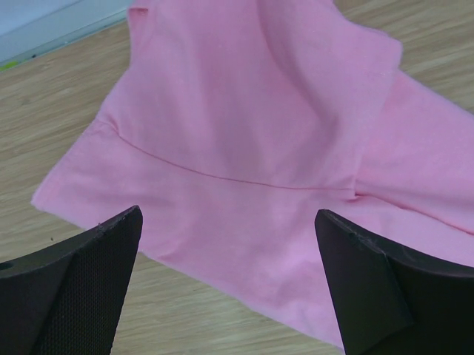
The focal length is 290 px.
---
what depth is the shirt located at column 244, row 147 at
9.0in
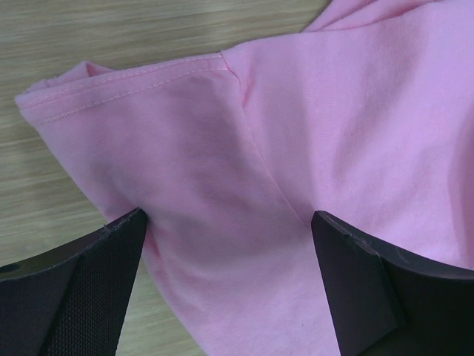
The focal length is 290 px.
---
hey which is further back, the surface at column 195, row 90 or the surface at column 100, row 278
The surface at column 195, row 90
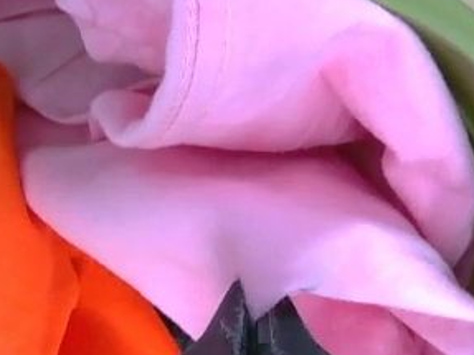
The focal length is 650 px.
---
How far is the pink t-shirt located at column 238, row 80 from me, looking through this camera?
5.4in
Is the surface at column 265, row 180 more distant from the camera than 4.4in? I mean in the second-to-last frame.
Yes
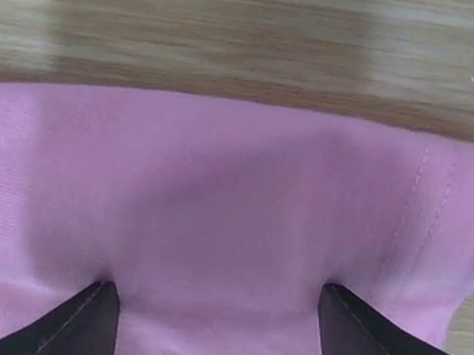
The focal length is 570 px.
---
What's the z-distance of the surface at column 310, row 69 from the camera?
5.2in
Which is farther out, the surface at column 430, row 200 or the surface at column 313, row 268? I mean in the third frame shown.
The surface at column 430, row 200
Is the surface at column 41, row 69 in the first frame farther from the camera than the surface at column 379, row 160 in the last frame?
Yes
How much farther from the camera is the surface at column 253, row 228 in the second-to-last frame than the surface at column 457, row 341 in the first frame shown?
3.8in
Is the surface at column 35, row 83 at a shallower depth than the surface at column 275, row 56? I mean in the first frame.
No
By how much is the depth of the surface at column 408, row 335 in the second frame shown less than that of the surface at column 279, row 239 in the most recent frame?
3.0in
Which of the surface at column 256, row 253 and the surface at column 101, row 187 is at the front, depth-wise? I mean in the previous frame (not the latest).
The surface at column 256, row 253
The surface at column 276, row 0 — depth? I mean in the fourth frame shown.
5.0in
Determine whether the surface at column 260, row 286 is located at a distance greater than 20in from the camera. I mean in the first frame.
No
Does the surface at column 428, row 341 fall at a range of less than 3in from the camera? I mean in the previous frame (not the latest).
No
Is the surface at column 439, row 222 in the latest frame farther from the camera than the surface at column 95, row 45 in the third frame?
No
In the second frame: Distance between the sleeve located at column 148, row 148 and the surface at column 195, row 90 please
1.5in
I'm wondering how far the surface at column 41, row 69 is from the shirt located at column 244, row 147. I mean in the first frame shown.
7.5in
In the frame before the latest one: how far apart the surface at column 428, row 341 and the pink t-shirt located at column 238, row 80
3.3in
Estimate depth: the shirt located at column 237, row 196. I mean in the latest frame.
5.6in
